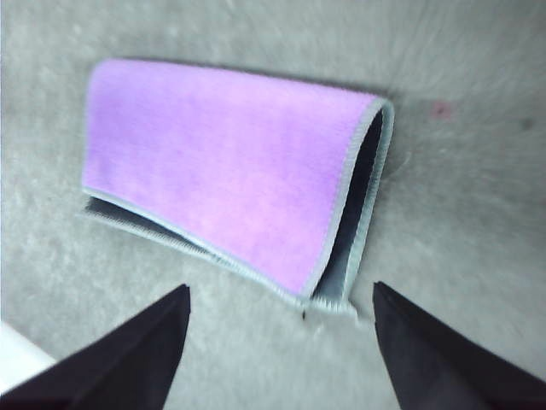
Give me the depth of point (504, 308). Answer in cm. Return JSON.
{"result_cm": 17.4}

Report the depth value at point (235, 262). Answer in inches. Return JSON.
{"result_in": 9.6}

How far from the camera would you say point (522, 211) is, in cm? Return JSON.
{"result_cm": 17.2}

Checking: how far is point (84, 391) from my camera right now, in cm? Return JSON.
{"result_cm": 6.9}

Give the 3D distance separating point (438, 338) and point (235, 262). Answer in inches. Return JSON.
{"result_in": 6.6}

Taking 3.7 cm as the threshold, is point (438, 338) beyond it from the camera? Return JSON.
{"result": true}

